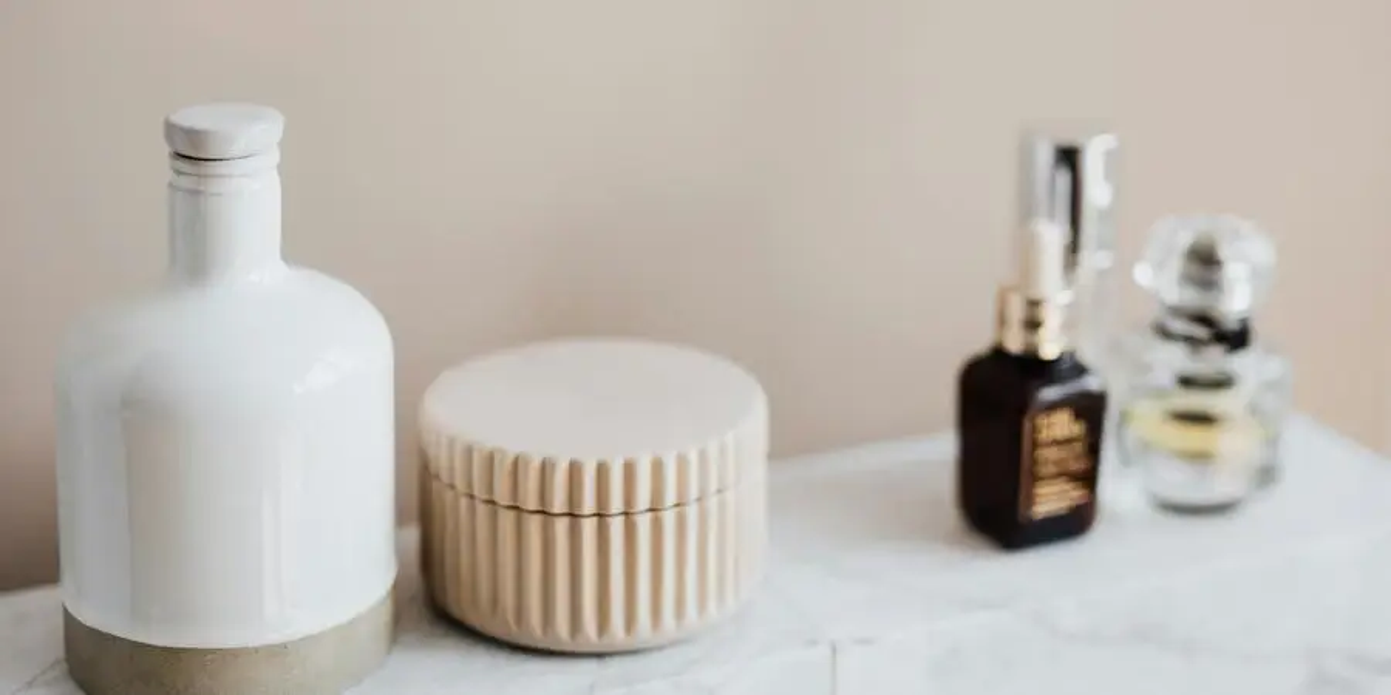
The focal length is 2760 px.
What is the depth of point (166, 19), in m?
0.828
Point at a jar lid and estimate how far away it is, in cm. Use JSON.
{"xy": [594, 425], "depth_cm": 80.8}
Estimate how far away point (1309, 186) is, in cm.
103.3
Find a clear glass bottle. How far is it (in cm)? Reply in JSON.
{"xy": [1204, 368], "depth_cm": 90.1}
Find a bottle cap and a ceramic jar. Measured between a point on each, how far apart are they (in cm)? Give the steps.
Bottle cap: pixel (1073, 193), depth ~ 89.6 cm
Ceramic jar: pixel (594, 491), depth ~ 78.6 cm
Difference in the image plane ~ 17.7 cm
Depth difference = 89.6 - 78.6 = 11.0 cm
Straight-line distance = sqrt(difference in the image plane**2 + depth difference**2) = sqrt(17.7**2 + 11.0**2) = 20.8 cm
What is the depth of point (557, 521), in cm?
78.9
